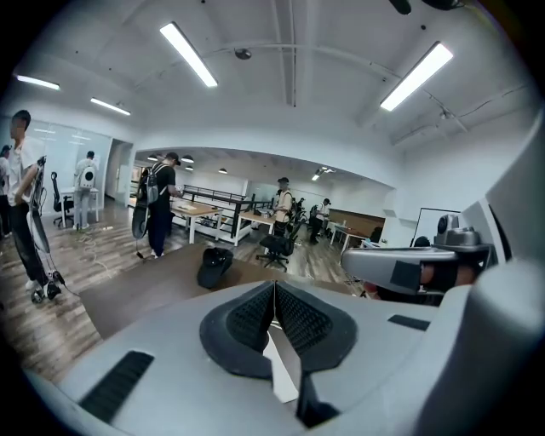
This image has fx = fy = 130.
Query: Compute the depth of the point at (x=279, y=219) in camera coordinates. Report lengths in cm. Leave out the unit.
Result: 258.5
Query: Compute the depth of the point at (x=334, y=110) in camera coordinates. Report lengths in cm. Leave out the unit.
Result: 213.6
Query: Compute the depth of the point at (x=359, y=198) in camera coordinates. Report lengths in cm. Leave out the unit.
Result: 411.6
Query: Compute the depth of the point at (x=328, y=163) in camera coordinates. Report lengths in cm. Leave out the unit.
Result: 237.0
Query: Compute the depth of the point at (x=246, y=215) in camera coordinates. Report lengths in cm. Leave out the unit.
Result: 272.5
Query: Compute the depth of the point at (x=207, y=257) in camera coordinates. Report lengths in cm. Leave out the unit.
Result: 68.4
